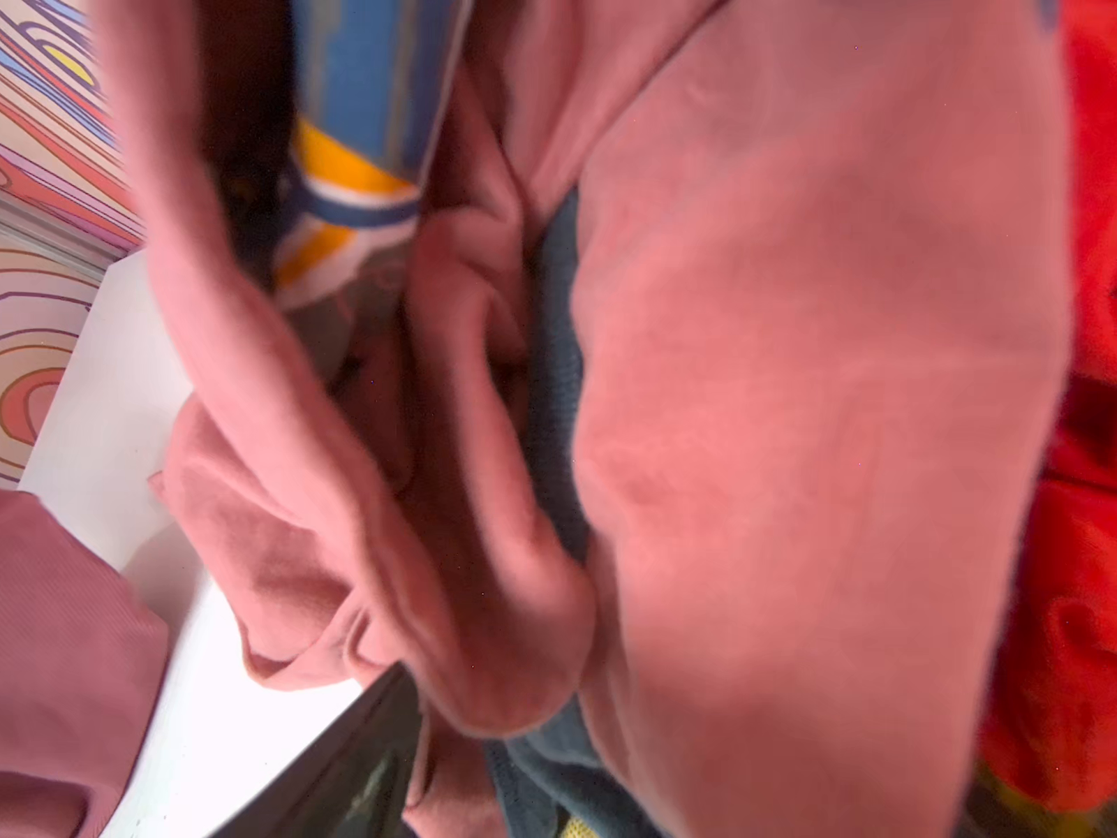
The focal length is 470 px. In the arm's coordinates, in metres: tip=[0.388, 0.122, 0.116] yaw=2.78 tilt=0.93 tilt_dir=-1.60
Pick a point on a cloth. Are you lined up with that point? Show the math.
Cloth: at (68, 647)
Going straight down, the gripper lands at: (608, 685)
Offset right in the image: about -0.361 m
Offset up in the image: about 0.000 m
Image right, in the arm's axes = (cos(yaw), sin(yaw)) = (cos(2.78), sin(2.78)) = (-0.935, 0.354)
Image up, in the arm's axes = (-sin(yaw), cos(yaw)) = (-0.354, -0.935)
Move = offset right * image right + offset up * image up = -0.361 * (-0.935, 0.354) + 0.000 * (-0.354, -0.935) = (0.338, -0.128) m
Target = tip + move = (0.388, 0.122) + (0.338, -0.128) = (0.726, -0.006) m
Length of the move = sqrt(0.338^2 + (-0.128)^2) = 0.361 m
Lined up (within 0.02 m)? 0.361 >= 0.02, so no
